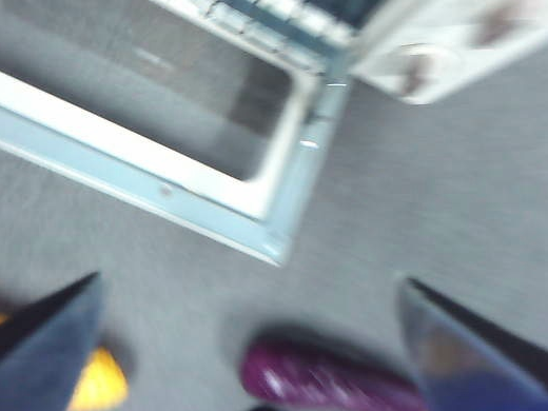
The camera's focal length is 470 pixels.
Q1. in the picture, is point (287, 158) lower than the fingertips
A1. No.

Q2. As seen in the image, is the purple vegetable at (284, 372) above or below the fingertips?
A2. In the image, the purple vegetable at (284, 372) is below the fingertips.

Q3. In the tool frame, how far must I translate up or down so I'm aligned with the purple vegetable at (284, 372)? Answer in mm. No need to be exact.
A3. It's 146 mm down in the gripper's frame.

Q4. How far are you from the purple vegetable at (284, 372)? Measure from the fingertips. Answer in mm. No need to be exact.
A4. Estimated at 194 mm.

